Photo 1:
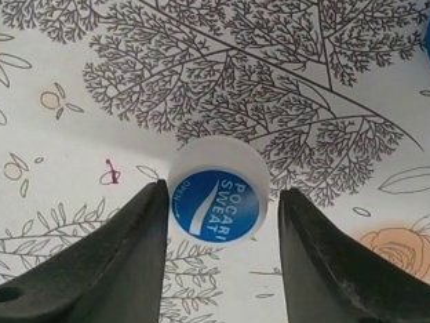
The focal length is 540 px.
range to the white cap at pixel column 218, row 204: 14.1 cm
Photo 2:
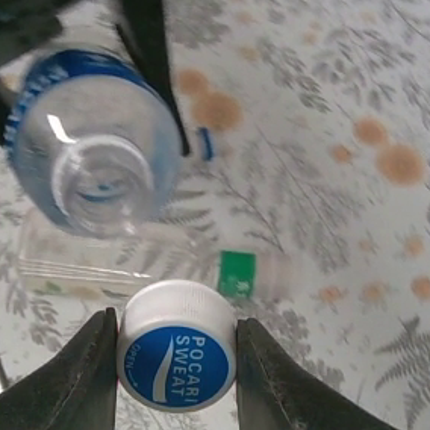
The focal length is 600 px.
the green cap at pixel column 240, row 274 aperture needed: 3.6 cm
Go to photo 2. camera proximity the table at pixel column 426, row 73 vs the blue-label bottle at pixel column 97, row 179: the blue-label bottle
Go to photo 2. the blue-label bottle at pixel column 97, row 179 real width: 7.0 cm
